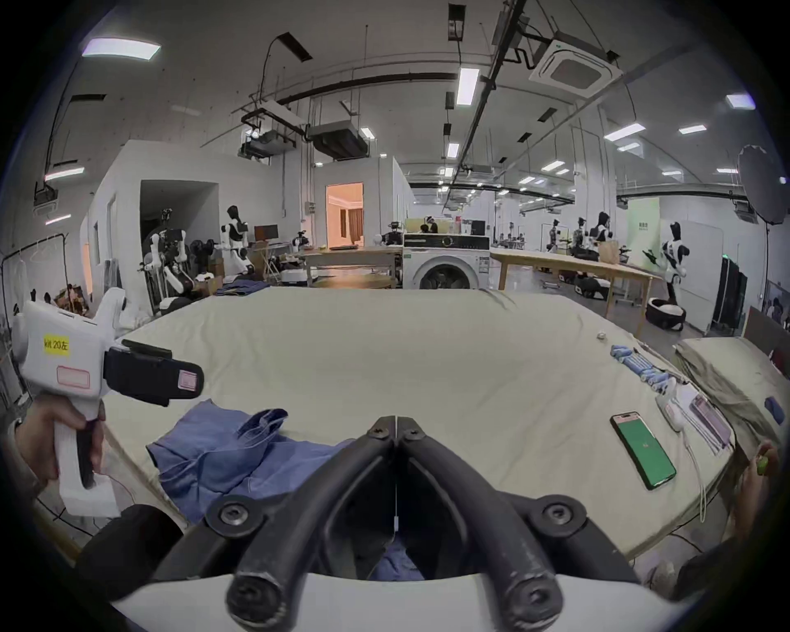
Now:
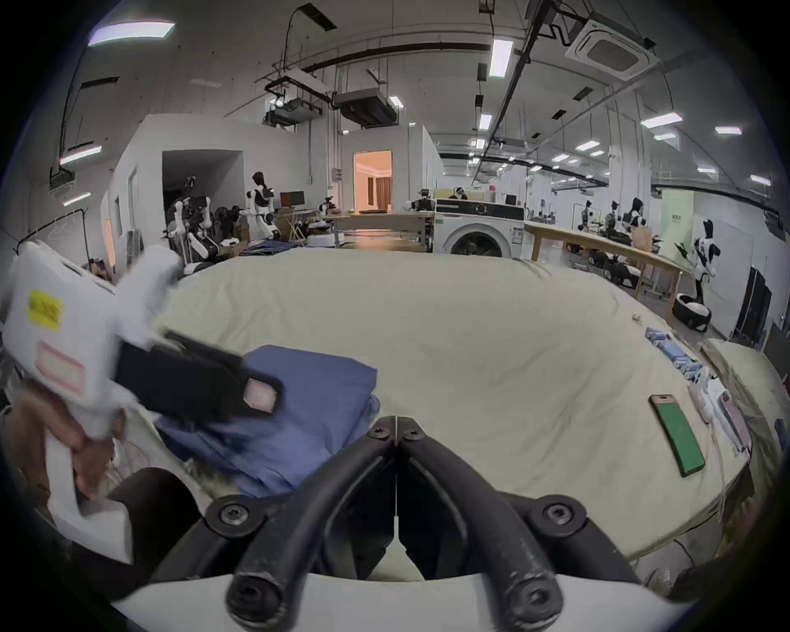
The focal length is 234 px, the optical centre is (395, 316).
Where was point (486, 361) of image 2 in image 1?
[448, 399]
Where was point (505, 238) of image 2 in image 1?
[472, 268]
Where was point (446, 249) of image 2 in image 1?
[415, 283]
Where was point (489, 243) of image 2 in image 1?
[457, 274]
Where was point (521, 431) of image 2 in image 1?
[479, 464]
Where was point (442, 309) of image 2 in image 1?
[407, 349]
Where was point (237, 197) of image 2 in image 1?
[212, 230]
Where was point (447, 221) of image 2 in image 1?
[414, 256]
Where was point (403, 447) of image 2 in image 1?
on the gripper
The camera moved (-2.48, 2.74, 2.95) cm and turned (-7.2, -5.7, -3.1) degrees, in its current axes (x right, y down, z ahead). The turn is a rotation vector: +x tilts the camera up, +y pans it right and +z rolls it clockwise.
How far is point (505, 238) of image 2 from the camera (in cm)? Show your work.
Match in image 1: (472, 268)
Lens distortion: too large to triangulate
Depth ≈ 124.2 cm
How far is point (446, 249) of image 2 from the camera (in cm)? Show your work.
Match in image 1: (415, 283)
Lens distortion: small
With the camera's turn undone = (415, 283) rotated by (7.2, 5.7, 3.1) degrees = (442, 253)
Parallax in x = 442 − 446 = -4 px, too small to triangulate
Depth ≈ 135.2 cm
